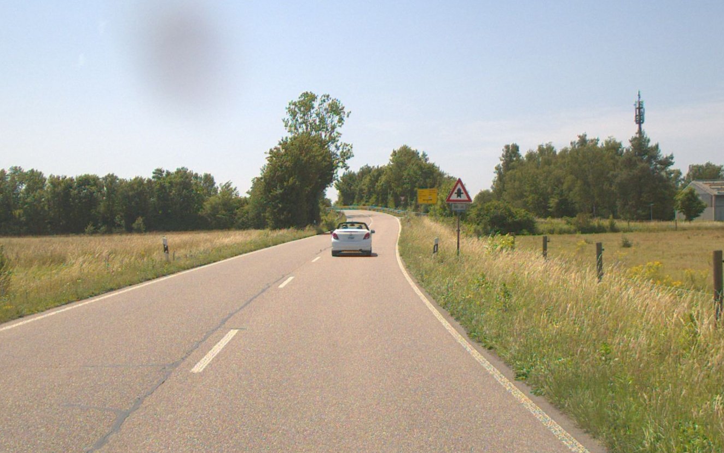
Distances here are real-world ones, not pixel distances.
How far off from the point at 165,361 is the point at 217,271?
16.5 metres

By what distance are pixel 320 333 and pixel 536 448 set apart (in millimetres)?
6470

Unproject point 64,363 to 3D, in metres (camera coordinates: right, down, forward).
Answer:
(-3.26, 1.43, 9.61)

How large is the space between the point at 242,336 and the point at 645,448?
711cm

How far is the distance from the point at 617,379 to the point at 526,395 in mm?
935

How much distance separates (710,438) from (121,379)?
5.58 meters

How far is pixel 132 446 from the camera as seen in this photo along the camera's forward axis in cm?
615

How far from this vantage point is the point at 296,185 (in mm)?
75043

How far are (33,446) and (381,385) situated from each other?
3552 millimetres

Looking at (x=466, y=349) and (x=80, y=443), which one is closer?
(x=80, y=443)

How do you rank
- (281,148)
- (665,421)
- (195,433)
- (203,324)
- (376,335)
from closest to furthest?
(665,421)
(195,433)
(376,335)
(203,324)
(281,148)

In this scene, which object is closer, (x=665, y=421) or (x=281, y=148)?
(x=665, y=421)

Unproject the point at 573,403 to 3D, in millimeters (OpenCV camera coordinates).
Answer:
(1803, 1435, 7569)

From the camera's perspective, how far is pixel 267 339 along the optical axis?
11.9m

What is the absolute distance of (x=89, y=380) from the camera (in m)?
8.68

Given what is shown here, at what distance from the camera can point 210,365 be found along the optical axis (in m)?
9.65

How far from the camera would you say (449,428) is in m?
6.81

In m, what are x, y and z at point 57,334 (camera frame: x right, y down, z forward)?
(-4.19, 1.42, 12.04)

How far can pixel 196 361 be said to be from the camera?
9.89m

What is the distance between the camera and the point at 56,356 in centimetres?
1009

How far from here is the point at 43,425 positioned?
22.0 ft

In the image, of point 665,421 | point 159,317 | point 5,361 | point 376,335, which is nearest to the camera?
point 665,421

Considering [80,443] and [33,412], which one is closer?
[80,443]
